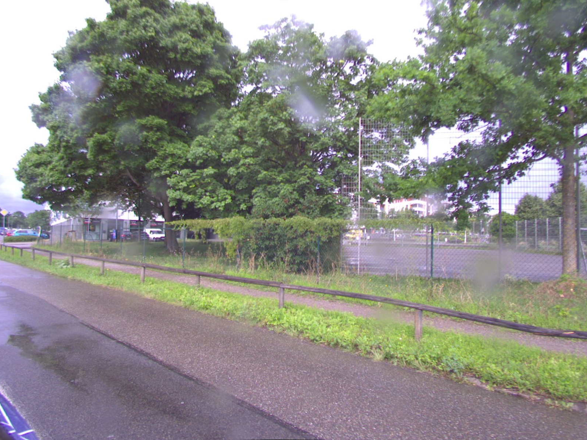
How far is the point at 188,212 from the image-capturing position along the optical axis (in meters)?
30.9

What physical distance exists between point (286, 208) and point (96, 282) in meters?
6.93

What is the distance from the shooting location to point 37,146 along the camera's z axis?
2195 cm

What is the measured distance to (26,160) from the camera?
1996 centimetres

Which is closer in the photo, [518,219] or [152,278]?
[152,278]

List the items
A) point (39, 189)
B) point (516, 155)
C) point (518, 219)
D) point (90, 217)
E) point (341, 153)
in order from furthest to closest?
point (90, 217) → point (39, 189) → point (341, 153) → point (518, 219) → point (516, 155)

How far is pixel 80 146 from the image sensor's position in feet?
69.0

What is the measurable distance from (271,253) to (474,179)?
7170 mm

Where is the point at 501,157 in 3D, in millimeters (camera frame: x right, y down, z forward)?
(5437, -1580, 9686)

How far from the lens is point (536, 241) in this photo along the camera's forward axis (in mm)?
13290

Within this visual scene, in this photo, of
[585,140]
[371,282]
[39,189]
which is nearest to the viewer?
[585,140]

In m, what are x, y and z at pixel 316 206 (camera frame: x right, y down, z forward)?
(0.85, -0.48, 13.61)

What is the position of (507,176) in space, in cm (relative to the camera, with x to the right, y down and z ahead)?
(679, -133, 1177)

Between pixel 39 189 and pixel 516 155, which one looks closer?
pixel 516 155

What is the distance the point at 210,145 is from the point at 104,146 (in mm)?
5070

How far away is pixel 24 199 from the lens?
2099 cm

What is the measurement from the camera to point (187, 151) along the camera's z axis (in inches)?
671

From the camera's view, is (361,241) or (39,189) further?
(39,189)

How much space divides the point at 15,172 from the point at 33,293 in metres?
16.4

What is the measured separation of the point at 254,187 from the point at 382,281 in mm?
6609

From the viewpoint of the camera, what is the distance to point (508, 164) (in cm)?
986

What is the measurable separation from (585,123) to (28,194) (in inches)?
1014

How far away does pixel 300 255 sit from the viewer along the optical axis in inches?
524
